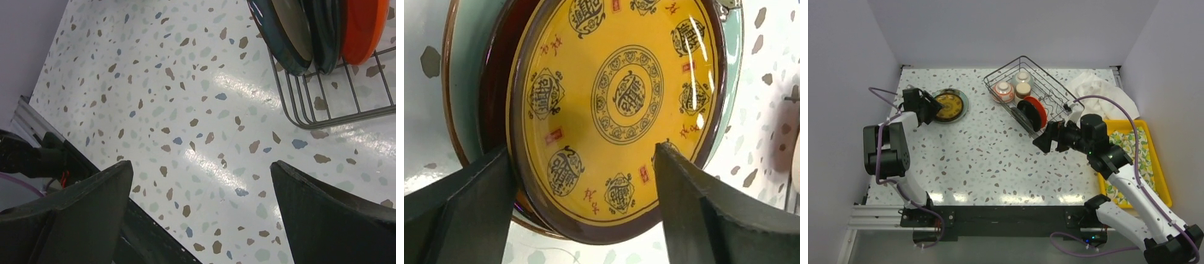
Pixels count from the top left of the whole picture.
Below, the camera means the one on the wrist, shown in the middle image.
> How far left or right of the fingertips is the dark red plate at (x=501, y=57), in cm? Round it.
Around 3 centimeters left.
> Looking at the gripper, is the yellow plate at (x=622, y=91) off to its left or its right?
Confirmed: right.
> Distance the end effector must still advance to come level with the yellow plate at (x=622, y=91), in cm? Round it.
The yellow plate at (x=622, y=91) is 4 centimeters ahead.
